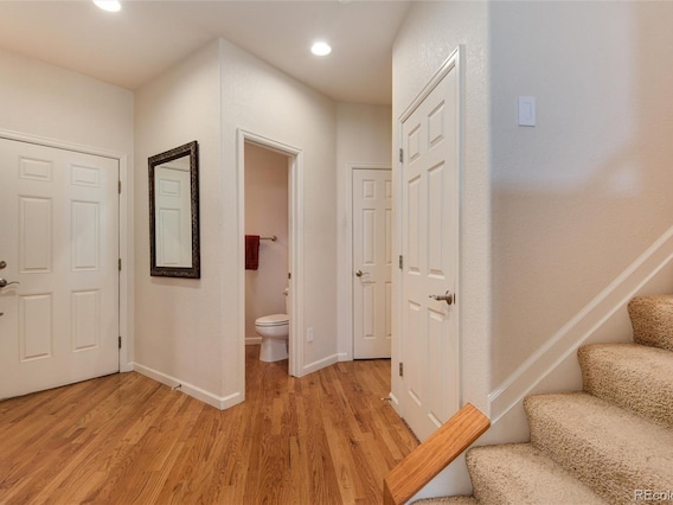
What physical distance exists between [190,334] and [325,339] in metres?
1.21

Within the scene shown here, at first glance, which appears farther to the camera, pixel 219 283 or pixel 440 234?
pixel 219 283

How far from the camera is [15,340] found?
2.33 meters

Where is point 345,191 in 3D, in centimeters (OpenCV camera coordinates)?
(9, -61, 313)

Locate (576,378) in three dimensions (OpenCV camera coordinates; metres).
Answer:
(0.95, 0.50, 1.26)

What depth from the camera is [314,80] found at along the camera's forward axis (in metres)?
2.76

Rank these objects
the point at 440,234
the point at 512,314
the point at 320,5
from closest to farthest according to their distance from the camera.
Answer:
1. the point at 512,314
2. the point at 440,234
3. the point at 320,5

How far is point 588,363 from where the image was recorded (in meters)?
1.21

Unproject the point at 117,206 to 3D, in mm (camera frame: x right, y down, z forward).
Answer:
(-1994, -414, 2824)

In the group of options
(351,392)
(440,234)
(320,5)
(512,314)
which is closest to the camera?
(512,314)

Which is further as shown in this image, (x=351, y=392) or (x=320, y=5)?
(x=351, y=392)

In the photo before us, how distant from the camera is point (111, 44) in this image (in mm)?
2262

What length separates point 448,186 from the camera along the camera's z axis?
149 cm

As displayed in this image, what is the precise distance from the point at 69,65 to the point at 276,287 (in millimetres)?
2750

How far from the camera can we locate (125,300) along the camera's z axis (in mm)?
2858

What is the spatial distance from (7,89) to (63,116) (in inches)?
13.1

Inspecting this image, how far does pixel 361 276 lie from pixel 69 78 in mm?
3056

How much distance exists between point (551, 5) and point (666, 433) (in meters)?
1.55

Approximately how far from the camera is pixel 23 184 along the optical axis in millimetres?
2363

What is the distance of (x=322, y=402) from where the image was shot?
228 centimetres

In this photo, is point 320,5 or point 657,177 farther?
point 320,5

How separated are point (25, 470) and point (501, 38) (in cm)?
292

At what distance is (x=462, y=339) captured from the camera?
1.39m
